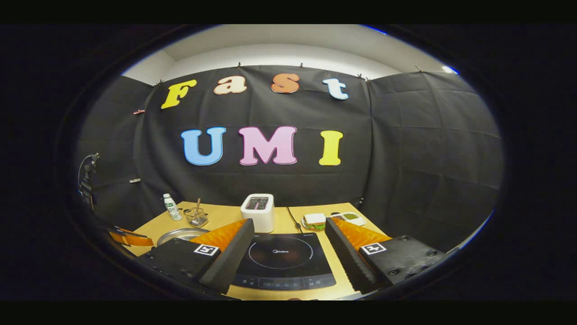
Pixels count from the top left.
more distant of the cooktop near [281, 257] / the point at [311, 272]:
the cooktop near [281, 257]
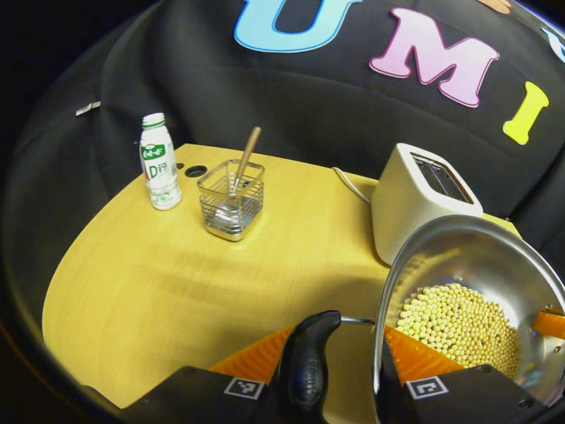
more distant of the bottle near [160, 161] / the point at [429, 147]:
the point at [429, 147]
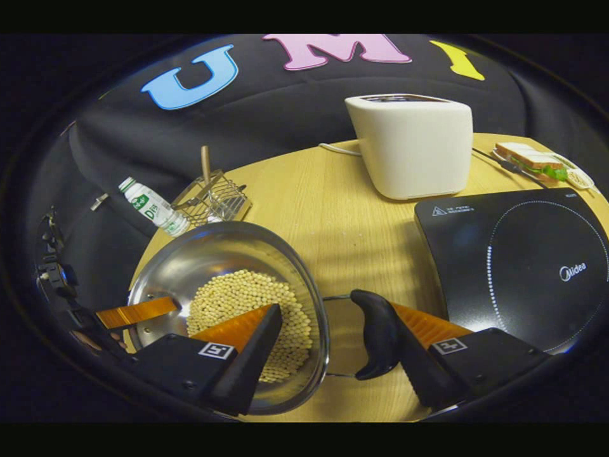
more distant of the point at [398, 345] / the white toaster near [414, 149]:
the white toaster near [414, 149]
